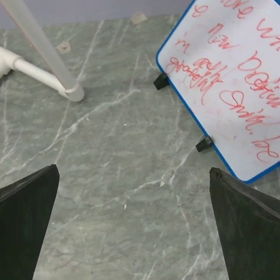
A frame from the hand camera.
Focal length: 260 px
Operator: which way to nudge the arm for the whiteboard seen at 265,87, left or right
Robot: Right
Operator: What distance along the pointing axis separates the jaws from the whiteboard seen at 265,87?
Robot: About 0.210 m
